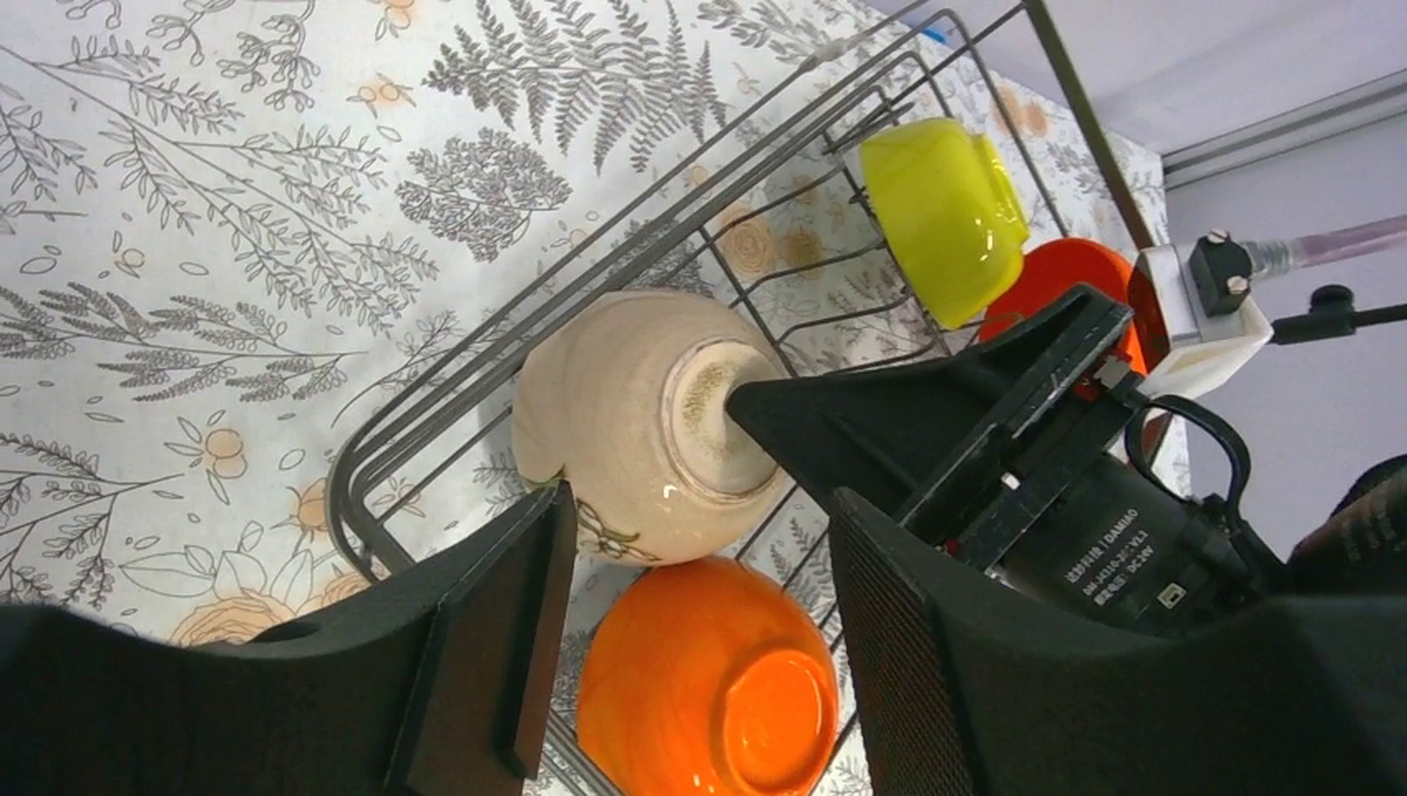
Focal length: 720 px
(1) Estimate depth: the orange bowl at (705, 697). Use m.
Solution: 0.253 m.
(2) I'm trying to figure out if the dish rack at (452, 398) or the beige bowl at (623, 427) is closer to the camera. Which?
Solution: The beige bowl.
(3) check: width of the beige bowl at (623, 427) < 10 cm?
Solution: Yes.
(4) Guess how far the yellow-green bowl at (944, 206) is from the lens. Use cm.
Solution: 34.2 cm.
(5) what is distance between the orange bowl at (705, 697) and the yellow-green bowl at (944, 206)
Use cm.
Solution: 24.7 cm.
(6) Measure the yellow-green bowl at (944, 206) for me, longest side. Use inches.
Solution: 3.8 in.
